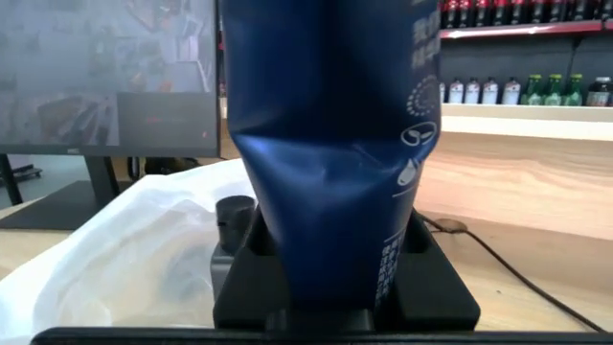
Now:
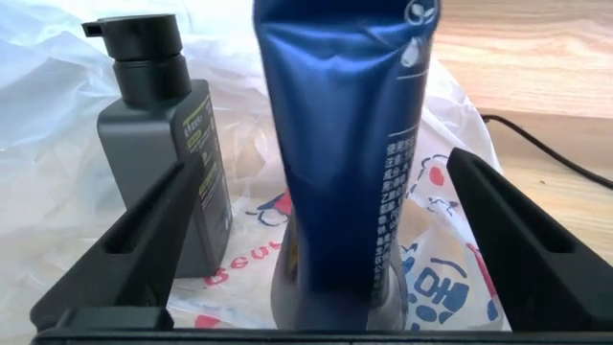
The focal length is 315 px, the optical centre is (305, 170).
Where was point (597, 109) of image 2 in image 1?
[552, 224]
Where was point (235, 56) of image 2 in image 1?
hidden
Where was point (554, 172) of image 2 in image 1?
[508, 283]
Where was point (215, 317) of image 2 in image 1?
out of view
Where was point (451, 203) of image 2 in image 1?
hidden
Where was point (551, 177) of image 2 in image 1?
[505, 288]
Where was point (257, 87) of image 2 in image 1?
hidden
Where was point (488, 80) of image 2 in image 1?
[465, 196]
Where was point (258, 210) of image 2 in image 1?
hidden
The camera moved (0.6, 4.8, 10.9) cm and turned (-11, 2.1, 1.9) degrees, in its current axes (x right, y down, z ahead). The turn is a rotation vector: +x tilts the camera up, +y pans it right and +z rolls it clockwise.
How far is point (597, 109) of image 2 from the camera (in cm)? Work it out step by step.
Same point in image 1: (552, 224)
Lens distortion: small
With the camera's turn undone = (552, 224) rotated by (11, -2.1, -1.9) degrees = (532, 155)
Parallax in x = 532 - 597 = -65 px
Pixels from centre = 532 - 305 = 227 px
Depth = (focal length · move right - pixels from centre · move ahead) / parallax = (315 · 0.6 - 227 · 10.9) / (-65) = (189 - 2474.3) / (-65) = -2285.3 / (-65) = 35.2 cm
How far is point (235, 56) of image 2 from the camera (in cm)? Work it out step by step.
Same point in image 1: hidden, so can't triangulate
Depth by eye ≈ 20.3 cm
